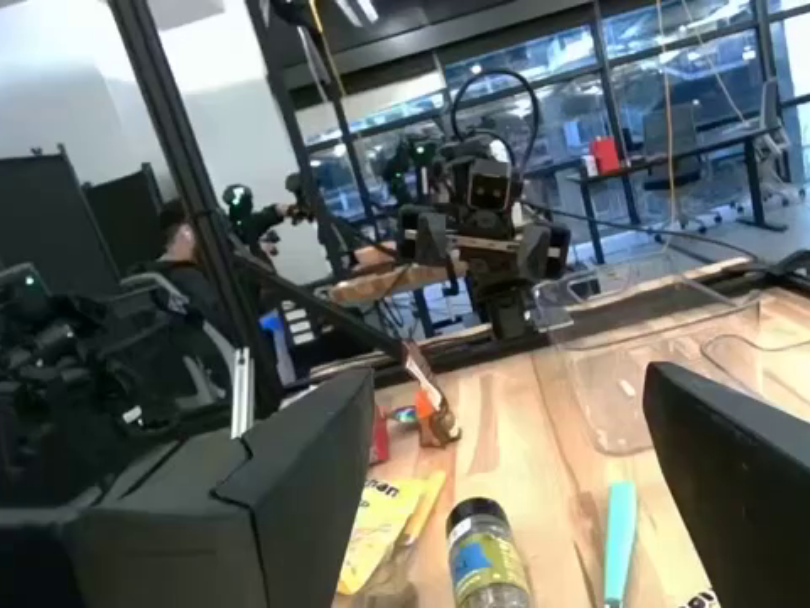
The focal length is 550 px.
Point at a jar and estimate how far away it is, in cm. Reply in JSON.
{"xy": [481, 549], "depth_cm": 32.7}
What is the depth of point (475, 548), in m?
0.330
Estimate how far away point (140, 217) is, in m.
3.343
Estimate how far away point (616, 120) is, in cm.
443.4
